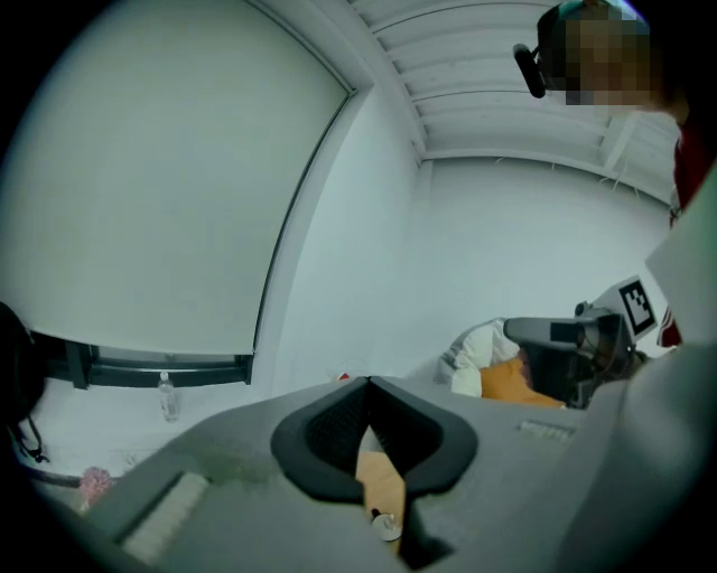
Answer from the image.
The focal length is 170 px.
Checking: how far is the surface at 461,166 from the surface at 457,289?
133.0 centimetres
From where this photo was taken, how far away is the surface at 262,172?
63.9 centimetres
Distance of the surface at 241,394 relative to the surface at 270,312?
49.1 centimetres
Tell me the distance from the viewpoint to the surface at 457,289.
129.1 centimetres
